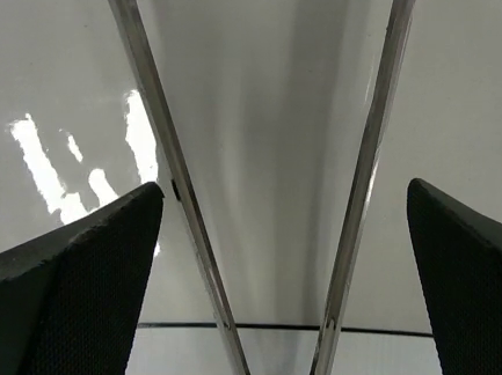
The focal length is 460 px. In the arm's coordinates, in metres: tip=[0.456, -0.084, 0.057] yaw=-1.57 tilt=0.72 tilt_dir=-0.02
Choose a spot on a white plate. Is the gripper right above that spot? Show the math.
White plate: pixel (34, 28)
Where the gripper would land: (279, 168)
Gap right in the picture ≈ -0.089 m
Gap up in the picture ≈ 0.055 m
Picture right, in the arm's axes = (cos(yaw), sin(yaw)) = (cos(-1.57), sin(-1.57)) = (0.001, -1.000)
Picture up, in the arm's axes = (-sin(yaw), cos(yaw)) = (1.000, 0.001)
Move = gap right · picture right + gap up · picture up = -0.089 · (0.001, -1.000) + 0.055 · (1.000, 0.001) = (0.055, 0.089) m
Target = tip + move = (0.456, -0.084) + (0.055, 0.089) = (0.511, 0.005) m
Length of the move = √(0.055² + 0.089²) = 0.105 m
Lined up (within 0.02 m)? 0.105 ≥ 0.02, so no
